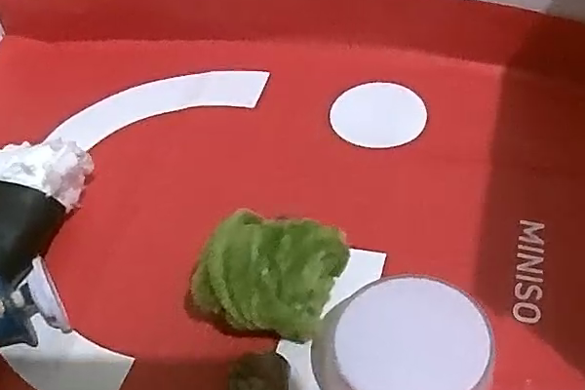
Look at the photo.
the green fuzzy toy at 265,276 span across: 1.2 inches
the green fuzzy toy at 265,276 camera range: 5.4 inches
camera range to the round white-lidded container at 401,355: 5.0 inches
